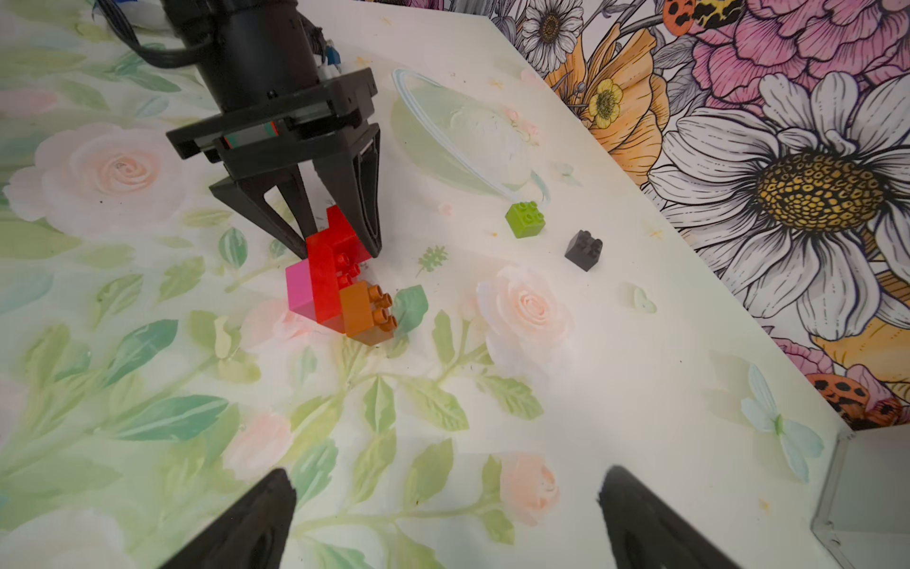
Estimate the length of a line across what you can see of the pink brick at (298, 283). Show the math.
True size ≈ 3.4 cm
Edges: (296, 264), (303, 315)
Size in the image = √((303 - 296)² + (315 - 264)²) = 51 px
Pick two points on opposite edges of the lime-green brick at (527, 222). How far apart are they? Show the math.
True size ≈ 3.8 cm
Edges: (517, 203), (534, 235)
Size in the image = √((534 - 517)² + (235 - 203)²) = 36 px
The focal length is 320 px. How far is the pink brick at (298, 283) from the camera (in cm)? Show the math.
Depth = focal length × true size / size in the image = 320 × 3.4 / 51 = 21.3 cm
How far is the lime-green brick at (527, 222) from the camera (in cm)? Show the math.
Depth = focal length × true size / size in the image = 320 × 3.8 / 36 = 33.8 cm
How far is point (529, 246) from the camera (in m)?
0.36
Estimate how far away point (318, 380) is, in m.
0.23
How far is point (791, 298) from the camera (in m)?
0.41
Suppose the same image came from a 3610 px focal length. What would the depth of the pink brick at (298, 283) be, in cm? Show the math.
Depth = focal length × true size / size in the image = 3610 × 3.4 / 51 = 240.7 cm
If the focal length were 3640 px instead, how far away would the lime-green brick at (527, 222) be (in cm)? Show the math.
Depth = focal length × true size / size in the image = 3640 × 3.8 / 36 = 384.2 cm
